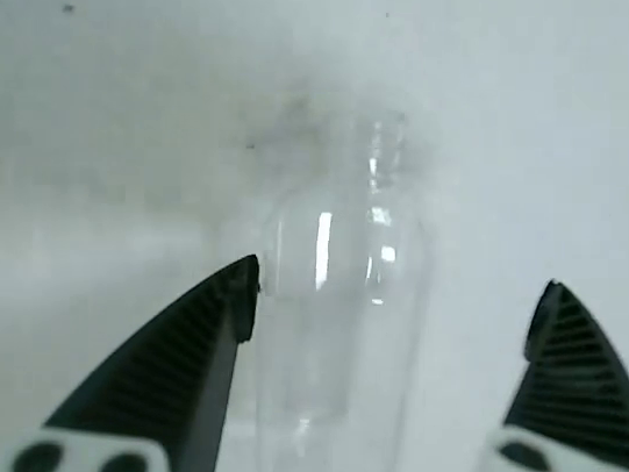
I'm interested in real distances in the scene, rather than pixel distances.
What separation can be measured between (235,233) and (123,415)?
0.07 m

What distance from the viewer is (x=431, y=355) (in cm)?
18.6

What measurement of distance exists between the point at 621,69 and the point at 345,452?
6.17 inches

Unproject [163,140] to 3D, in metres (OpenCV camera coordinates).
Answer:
(-0.041, -0.026, 0.140)

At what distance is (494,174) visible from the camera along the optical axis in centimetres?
16.6

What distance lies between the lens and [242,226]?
0.15 meters

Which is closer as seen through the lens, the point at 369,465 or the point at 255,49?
the point at 255,49

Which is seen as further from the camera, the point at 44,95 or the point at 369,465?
the point at 369,465

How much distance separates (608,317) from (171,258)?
0.16 metres

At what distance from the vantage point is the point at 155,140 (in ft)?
0.46

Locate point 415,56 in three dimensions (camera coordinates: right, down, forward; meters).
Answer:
(0.028, -0.050, 0.147)

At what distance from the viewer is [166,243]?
0.15 metres

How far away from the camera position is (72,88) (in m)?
0.13

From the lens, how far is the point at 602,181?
0.577 feet

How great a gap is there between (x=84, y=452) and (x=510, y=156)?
5.57 inches

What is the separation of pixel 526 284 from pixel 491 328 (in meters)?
0.02

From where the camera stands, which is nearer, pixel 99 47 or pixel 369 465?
pixel 99 47

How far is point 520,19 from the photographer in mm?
149

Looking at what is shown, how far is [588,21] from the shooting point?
0.15 m

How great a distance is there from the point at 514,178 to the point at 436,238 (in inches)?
1.22

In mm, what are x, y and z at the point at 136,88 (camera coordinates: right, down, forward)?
(-46, -38, 134)
